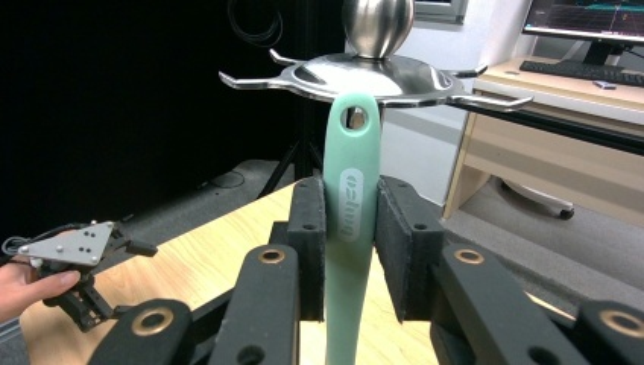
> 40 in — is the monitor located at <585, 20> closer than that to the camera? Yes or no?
no
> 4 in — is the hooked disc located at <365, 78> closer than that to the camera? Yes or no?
no
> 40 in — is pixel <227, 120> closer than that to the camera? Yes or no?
no
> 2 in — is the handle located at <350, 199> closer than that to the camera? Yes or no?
no
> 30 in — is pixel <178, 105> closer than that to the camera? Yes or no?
no
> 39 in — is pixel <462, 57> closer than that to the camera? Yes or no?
no
